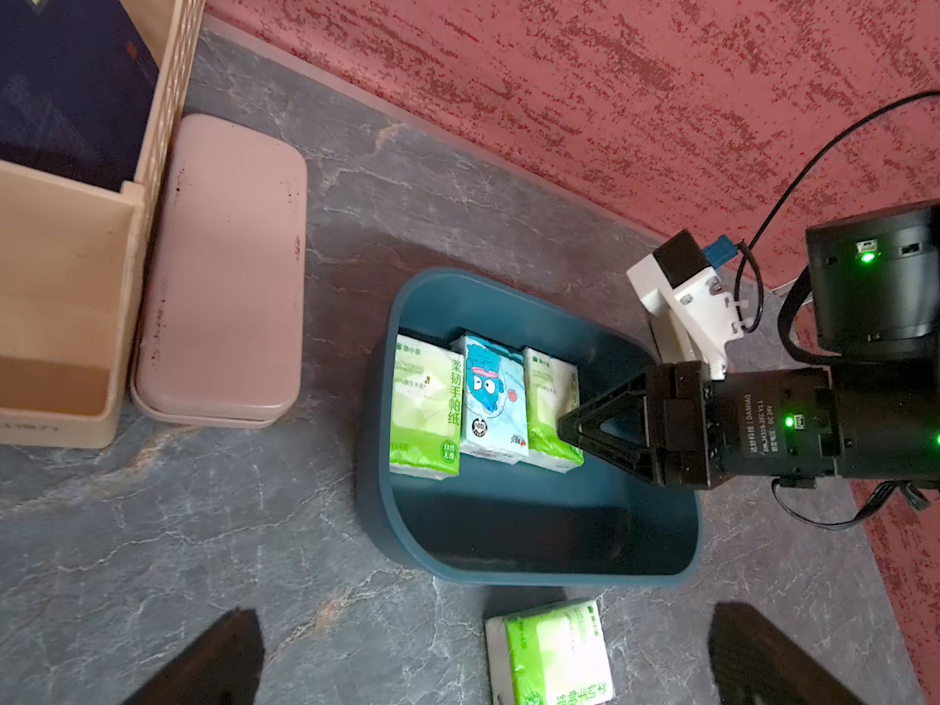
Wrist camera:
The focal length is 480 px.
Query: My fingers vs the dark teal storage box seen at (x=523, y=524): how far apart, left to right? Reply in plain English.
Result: The left-right offset of the dark teal storage box seen at (x=523, y=524) with respect to the end effector is 0.024 m to the right.
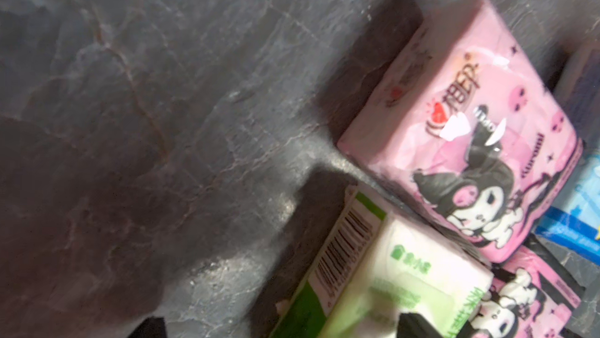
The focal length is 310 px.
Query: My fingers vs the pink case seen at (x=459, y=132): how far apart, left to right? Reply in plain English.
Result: The left-right offset of the pink case seen at (x=459, y=132) with respect to the end effector is 0.051 m to the right.
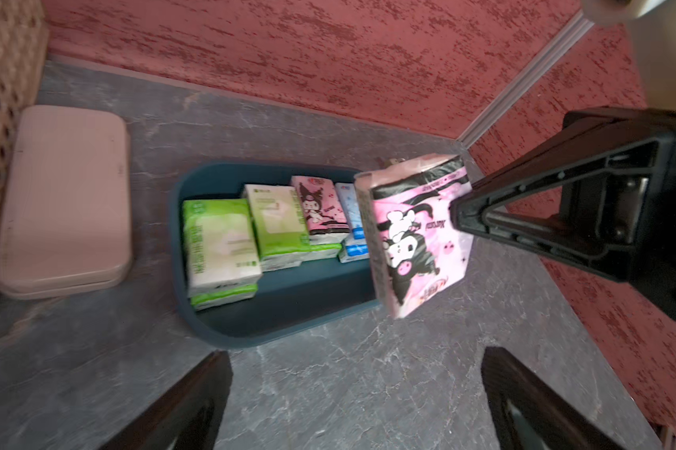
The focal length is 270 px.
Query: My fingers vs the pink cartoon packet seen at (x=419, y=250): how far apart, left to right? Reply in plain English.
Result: The left-right offset of the pink cartoon packet seen at (x=419, y=250) with respect to the end effector is 0.030 m to the right.
